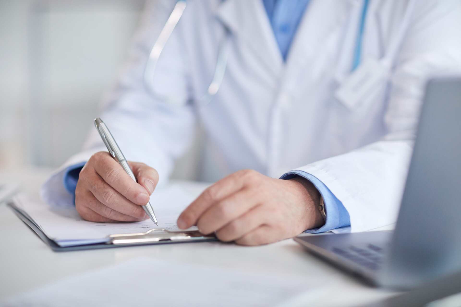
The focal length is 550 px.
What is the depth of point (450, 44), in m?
0.763
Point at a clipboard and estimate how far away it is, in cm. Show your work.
Position in the image: (121, 238)
Edge pixels: (13, 210), (215, 240)
Size in the image = sqrt((215 - 13)^2 + (240 - 210)^2) = 204 px
Physical size ≈ 19.8 cm
Depth = focal length * physical size / size in the image = 550 * 19.8 / 204 = 53.4 cm
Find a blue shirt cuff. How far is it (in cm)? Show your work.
Position in the image: (329, 202)
Edge pixels: (298, 170), (342, 226)
Size in the image = sqrt((342 - 298)^2 + (226 - 170)^2) = 71 px
Physical size ≈ 7.5 cm
Depth = focal length * physical size / size in the image = 550 * 7.5 / 71 = 58.1 cm
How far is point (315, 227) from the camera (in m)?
0.582
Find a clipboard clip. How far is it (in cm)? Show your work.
Position in the image: (155, 236)
Edge pixels: (109, 238), (213, 235)
Size in the image = sqrt((213 - 109)^2 + (238 - 235)^2) = 104 px
Physical size ≈ 10.1 cm
Depth = focal length * physical size / size in the image = 550 * 10.1 / 104 = 53.4 cm
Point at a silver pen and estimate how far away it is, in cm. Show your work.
Position in the image: (120, 159)
Edge pixels: (96, 118), (158, 224)
Size in the image = sqrt((158 - 96)^2 + (224 - 118)^2) = 123 px
Physical size ≈ 13.7 cm
Depth = focal length * physical size / size in the image = 550 * 13.7 / 123 = 61.3 cm
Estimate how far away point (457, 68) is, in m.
0.764
